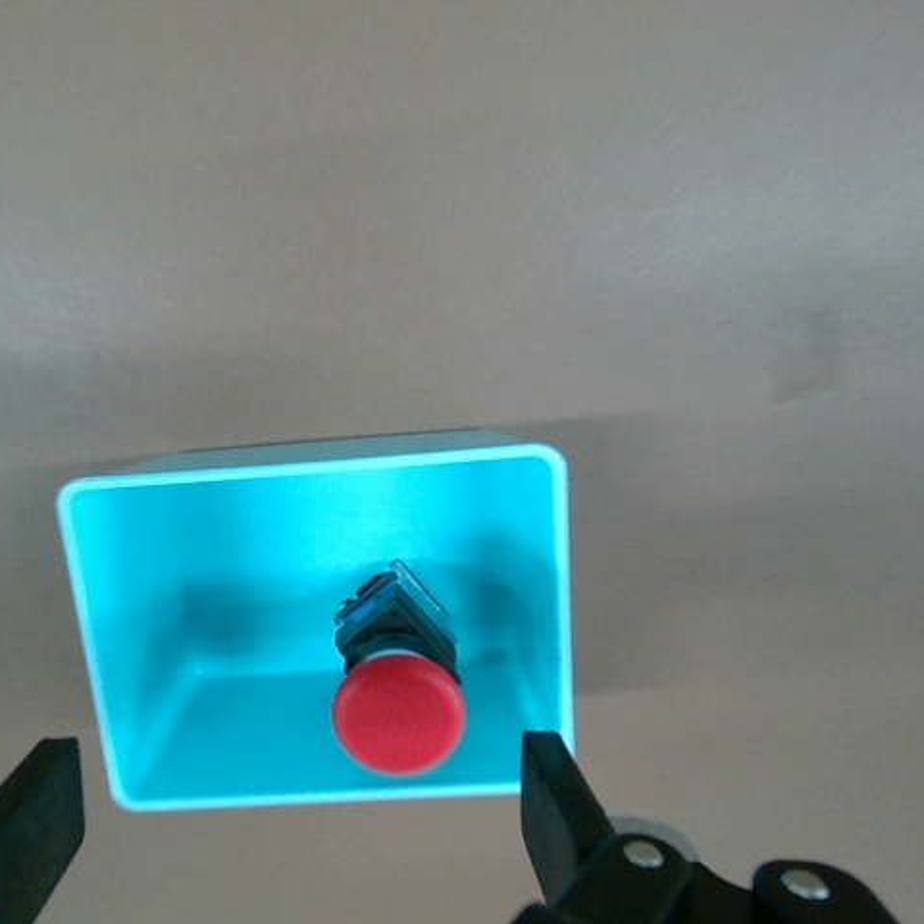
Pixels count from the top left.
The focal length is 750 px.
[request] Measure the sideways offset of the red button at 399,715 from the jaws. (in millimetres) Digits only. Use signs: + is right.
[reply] 24
